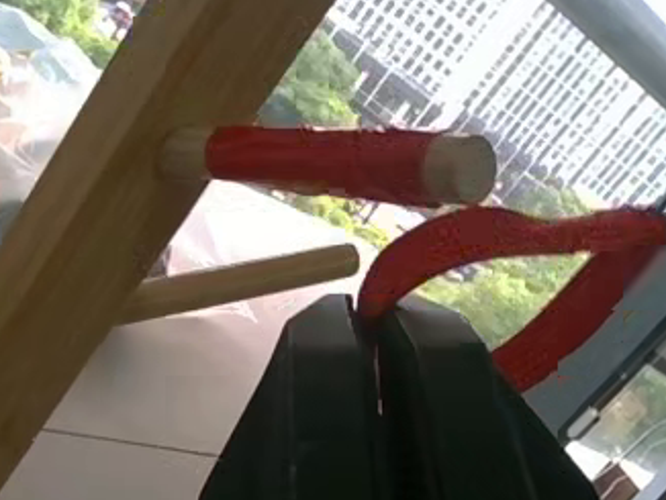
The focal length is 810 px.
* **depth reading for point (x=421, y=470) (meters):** 0.067
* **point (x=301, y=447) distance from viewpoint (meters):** 0.065
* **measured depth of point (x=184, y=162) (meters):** 0.141
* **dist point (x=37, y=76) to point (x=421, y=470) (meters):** 0.399
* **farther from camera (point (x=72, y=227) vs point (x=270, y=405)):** point (x=72, y=227)
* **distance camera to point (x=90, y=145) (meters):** 0.148
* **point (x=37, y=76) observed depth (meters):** 0.415
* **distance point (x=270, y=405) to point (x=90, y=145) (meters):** 0.091
